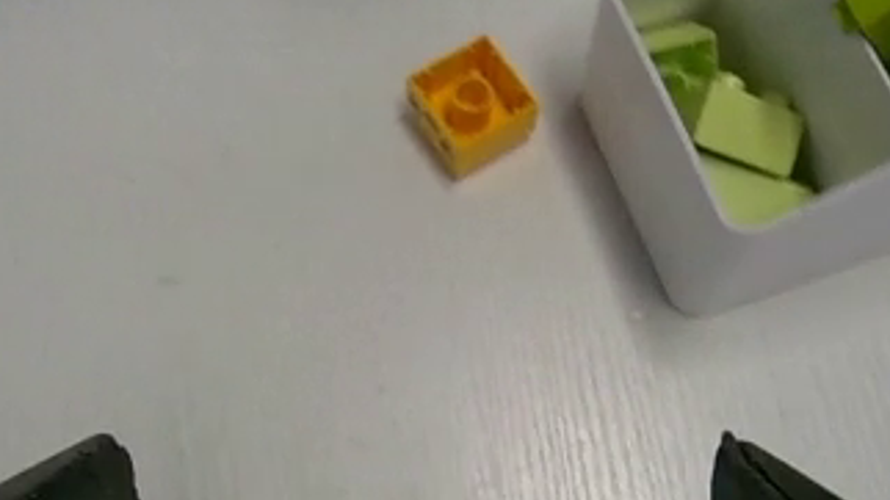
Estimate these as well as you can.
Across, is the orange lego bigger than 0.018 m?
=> yes
